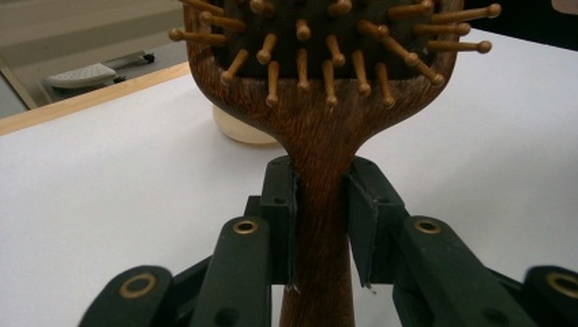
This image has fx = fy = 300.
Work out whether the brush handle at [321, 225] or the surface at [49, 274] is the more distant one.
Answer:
The surface at [49, 274].
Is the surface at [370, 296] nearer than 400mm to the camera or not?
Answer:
Yes.
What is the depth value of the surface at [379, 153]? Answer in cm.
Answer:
27cm.
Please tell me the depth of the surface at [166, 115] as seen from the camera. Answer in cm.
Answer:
34cm.
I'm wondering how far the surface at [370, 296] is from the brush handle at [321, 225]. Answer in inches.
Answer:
4in.
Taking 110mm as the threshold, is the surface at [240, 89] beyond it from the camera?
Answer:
No.
